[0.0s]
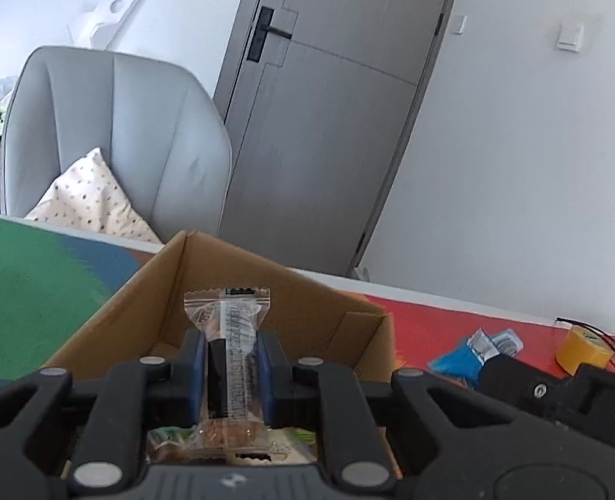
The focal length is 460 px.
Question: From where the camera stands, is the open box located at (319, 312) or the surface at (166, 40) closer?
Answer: The open box located at (319, 312)

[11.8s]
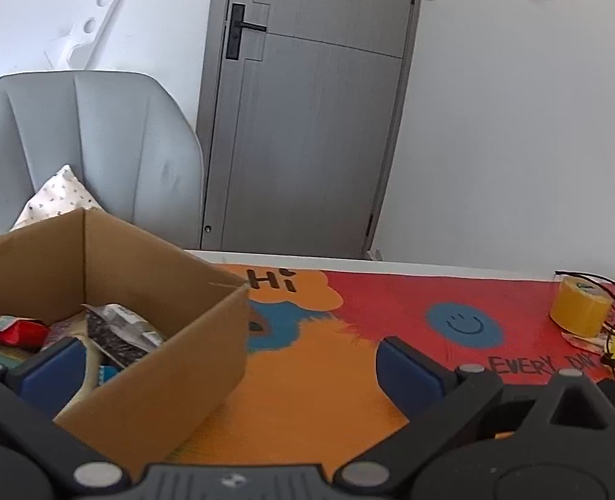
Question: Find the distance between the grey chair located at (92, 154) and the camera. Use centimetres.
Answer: 78.2 centimetres

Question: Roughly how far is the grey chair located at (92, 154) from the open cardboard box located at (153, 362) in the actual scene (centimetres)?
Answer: 72.0 centimetres

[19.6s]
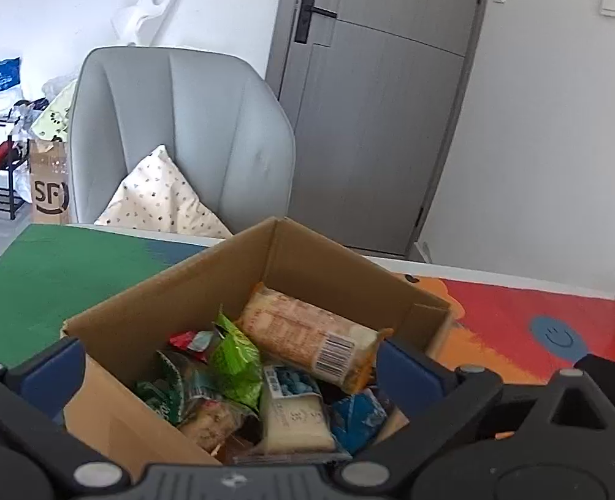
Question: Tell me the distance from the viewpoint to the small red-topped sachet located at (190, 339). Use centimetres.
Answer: 27.5 centimetres

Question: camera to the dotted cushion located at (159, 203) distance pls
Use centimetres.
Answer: 74.5 centimetres

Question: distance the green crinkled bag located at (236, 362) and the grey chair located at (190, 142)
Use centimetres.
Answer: 67.3 centimetres

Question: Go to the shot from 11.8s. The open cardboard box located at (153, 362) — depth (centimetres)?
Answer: 19.0 centimetres

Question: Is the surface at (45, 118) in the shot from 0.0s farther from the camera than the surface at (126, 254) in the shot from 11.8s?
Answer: Yes

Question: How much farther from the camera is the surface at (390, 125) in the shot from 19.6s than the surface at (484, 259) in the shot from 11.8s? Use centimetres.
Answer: 56.5 centimetres

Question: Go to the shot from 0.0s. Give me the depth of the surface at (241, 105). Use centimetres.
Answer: 170.9 centimetres

